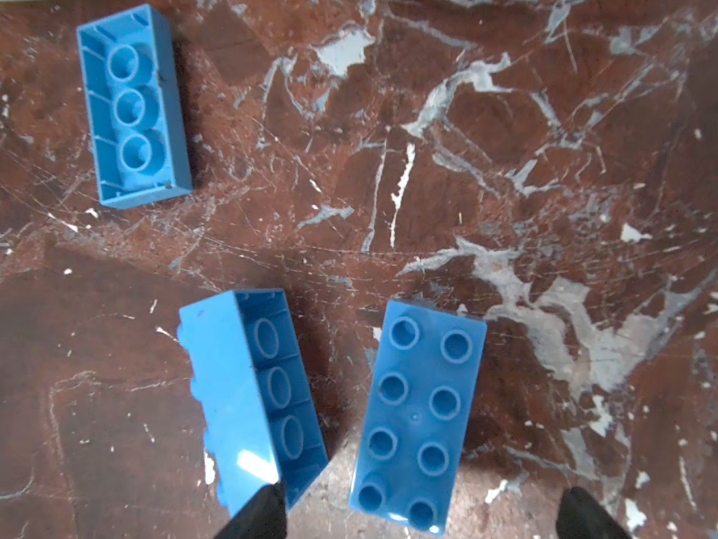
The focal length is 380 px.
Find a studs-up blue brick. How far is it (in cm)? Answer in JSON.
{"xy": [417, 413], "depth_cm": 11.9}
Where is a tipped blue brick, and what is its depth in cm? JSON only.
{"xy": [253, 396], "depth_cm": 11.4}
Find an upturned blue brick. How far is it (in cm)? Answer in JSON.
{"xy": [133, 106], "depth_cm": 14.9}
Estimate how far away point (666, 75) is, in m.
0.126
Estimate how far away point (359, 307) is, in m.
0.142
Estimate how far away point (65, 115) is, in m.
0.161
